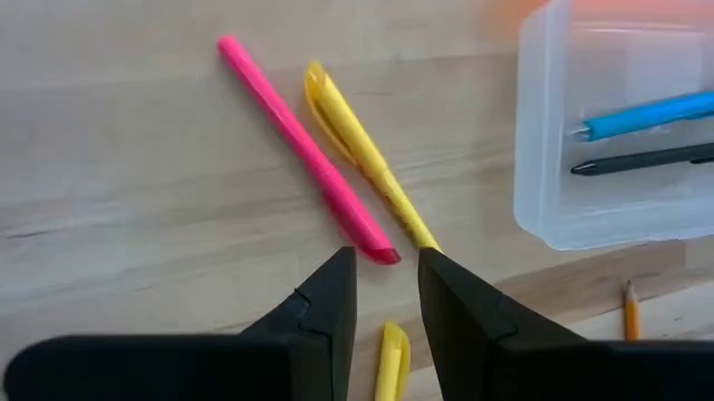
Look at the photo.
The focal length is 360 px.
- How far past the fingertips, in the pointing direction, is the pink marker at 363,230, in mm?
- 78 millimetres
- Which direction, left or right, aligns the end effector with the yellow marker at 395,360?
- right
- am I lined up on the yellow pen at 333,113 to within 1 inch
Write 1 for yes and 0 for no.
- 0
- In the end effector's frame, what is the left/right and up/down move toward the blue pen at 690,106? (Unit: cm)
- right by 20.2 centimetres, then up by 3.6 centimetres
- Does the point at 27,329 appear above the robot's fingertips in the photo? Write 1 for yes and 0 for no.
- 0
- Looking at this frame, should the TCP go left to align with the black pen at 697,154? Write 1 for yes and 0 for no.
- 0
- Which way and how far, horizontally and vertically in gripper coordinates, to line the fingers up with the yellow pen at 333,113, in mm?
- left by 23 millimetres, then up by 36 millimetres
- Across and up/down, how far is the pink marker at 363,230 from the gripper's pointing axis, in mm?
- left by 8 millimetres, then down by 23 millimetres
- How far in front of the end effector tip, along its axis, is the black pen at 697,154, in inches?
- 5.8 inches
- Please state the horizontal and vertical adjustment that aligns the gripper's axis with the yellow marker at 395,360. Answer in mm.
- right by 10 millimetres, then down by 99 millimetres
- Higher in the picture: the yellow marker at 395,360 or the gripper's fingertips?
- the gripper's fingertips
